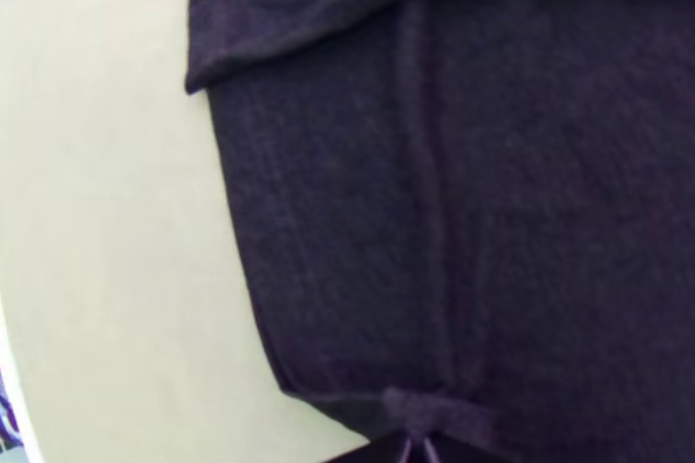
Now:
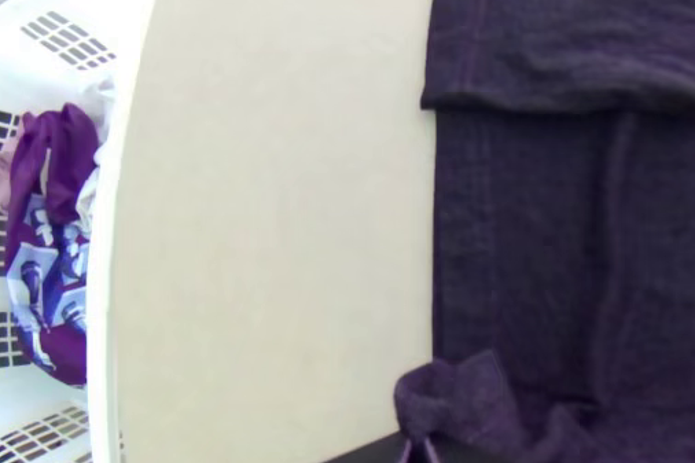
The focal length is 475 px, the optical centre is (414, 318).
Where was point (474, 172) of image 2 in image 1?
[255, 139]
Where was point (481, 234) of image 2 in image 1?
[278, 206]
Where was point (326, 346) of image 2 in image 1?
[176, 373]
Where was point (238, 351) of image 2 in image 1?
[112, 396]
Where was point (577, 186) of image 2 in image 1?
[372, 111]
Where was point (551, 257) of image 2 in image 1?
[362, 207]
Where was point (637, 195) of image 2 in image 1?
[454, 96]
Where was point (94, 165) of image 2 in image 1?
hidden
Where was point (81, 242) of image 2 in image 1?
hidden
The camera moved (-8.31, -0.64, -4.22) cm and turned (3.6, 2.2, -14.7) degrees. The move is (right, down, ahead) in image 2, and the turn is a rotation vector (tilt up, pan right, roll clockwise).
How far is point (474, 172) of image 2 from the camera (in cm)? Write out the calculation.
In image 1: (255, 139)
Lens distortion: too large to triangulate
Estimated depth: about 22.4 cm
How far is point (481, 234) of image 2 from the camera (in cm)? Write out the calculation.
In image 1: (278, 206)
Lens distortion: small
Corrected for the turn = (278, 206) rotated by (-3.6, -2.2, 14.7) degrees = (290, 203)
Disparity in x = 290 - 481 = -191 px
Pixels from centre = 290 - 414 = -124 px
Depth = (focal length * move right - pixels from centre * move ahead) / disparity = (475 * (-8.31) - (-124) * (-4.22)) / (-191) = (-3947.25 - 523.28) / (-191) = -4470.53 / (-191) = 23.4 cm
